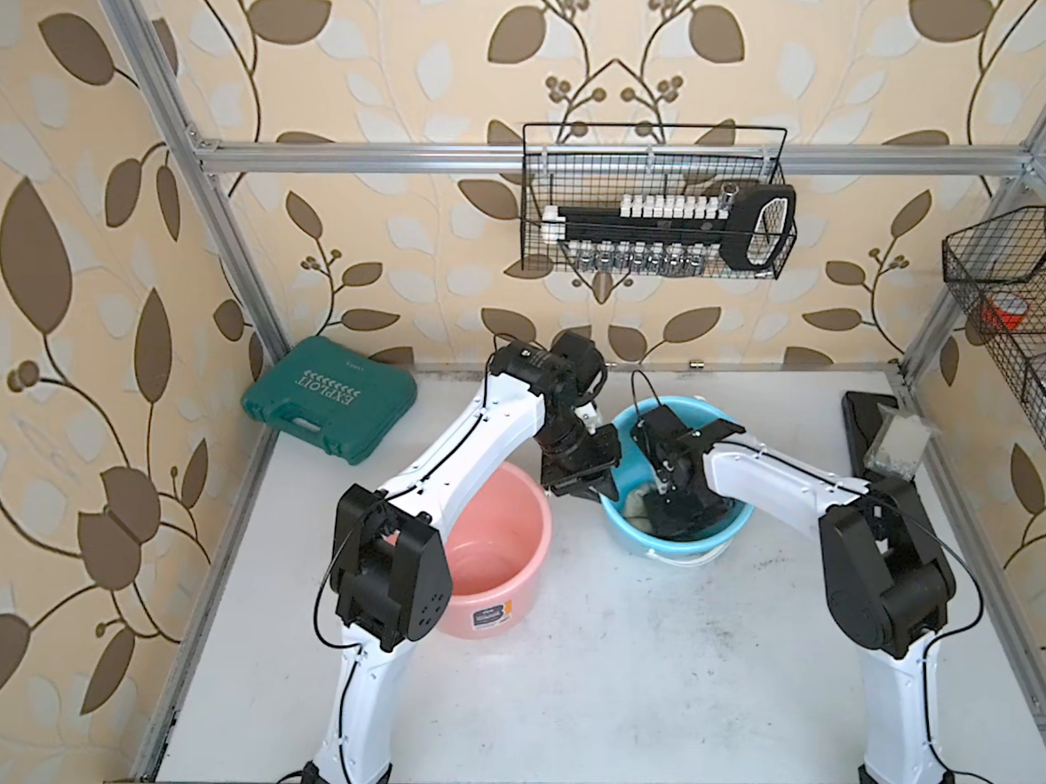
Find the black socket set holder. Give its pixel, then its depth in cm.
(637, 233), 85.7 cm
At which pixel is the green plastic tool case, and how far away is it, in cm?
(344, 397), 111.6 cm
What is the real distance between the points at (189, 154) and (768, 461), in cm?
87.8
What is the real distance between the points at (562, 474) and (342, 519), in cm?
30.8
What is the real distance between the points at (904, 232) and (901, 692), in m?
0.765
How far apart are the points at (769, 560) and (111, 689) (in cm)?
88.9
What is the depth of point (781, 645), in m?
0.897
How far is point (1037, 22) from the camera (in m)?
0.816
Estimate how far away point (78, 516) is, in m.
0.741
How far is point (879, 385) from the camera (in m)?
1.211
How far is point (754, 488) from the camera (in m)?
0.660
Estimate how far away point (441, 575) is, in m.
0.560
